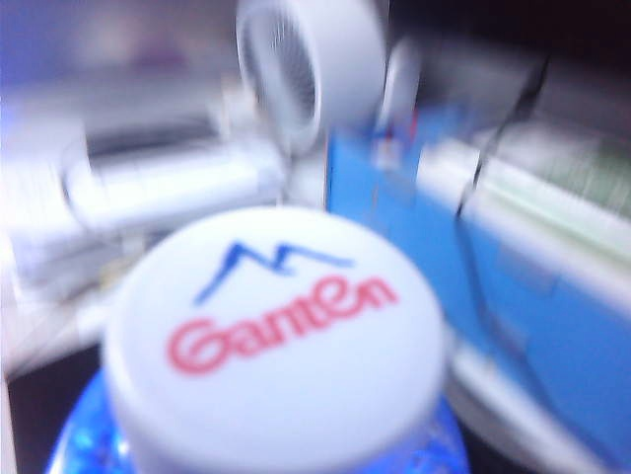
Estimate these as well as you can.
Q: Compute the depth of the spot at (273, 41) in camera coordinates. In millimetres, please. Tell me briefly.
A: The camera is 572mm from the spot at (273, 41).
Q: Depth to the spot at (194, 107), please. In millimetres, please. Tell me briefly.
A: 756mm or so.
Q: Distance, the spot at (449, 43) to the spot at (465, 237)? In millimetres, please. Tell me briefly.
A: It's about 206mm.
